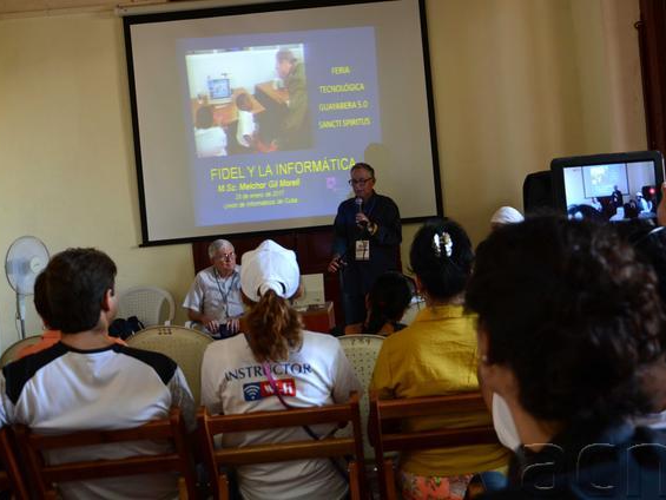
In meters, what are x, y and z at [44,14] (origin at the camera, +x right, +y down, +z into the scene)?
(-2.38, -1.94, 5.88)

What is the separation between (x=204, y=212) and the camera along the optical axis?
5852 millimetres

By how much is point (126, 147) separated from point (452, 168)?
2707 mm

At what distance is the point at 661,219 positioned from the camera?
1.79 metres

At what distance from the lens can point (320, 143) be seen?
19.0 feet

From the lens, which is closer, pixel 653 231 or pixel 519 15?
pixel 653 231

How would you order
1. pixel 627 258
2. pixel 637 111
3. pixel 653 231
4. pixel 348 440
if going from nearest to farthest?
pixel 627 258
pixel 653 231
pixel 348 440
pixel 637 111

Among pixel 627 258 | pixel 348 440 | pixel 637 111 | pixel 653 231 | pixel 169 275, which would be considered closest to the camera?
pixel 627 258

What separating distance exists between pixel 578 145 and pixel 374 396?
468 cm

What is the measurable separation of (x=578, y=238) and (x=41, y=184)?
5.89 metres

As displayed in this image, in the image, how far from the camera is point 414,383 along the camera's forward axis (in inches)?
72.2

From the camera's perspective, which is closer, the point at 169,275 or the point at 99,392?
the point at 99,392

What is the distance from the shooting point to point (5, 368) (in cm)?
184

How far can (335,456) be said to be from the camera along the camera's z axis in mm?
1838

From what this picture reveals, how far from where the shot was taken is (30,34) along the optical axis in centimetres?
589

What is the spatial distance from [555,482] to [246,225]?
17.0ft

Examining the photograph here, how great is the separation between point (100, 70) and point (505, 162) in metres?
3.43

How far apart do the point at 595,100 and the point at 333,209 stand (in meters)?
2.22

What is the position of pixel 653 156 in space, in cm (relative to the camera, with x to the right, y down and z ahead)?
(152, -44, 334)

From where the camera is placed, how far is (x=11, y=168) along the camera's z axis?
596 centimetres

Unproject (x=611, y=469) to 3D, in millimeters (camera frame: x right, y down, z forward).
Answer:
(286, 226, 725)

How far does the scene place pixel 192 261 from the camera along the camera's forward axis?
5900 millimetres

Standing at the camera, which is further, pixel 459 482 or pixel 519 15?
pixel 519 15
